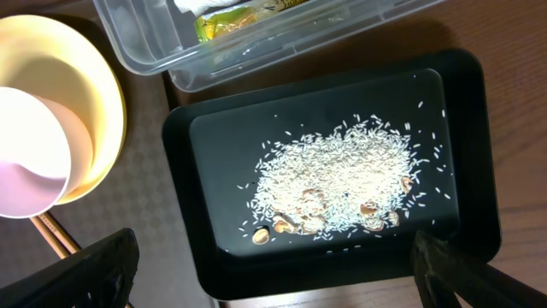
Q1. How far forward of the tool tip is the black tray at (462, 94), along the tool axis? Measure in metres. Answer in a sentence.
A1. Projected onto the approach axis, the distance from the fingertips to the black tray at (462, 94) comes to 0.167 m.

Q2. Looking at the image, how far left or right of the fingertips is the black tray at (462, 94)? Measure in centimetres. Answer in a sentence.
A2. The left/right gap between the gripper fingers and the black tray at (462, 94) measures 16.5 cm right.

